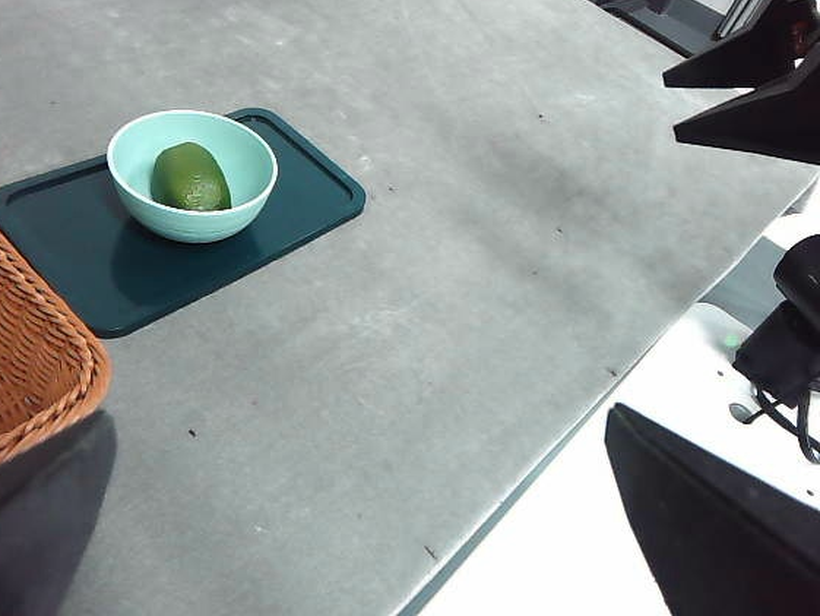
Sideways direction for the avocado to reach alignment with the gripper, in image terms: right.
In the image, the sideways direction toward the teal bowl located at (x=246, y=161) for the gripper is left.
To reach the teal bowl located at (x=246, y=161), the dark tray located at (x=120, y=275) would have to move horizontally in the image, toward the right.
